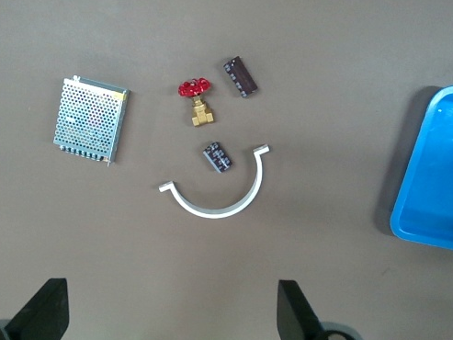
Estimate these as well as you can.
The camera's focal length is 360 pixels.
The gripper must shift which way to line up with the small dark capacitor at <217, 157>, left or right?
right

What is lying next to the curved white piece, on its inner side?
A small dark cylinder with light markings is lying next to the inner side of the curved white piece.

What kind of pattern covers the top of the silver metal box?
Rows of small round holes

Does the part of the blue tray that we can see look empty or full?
Empty

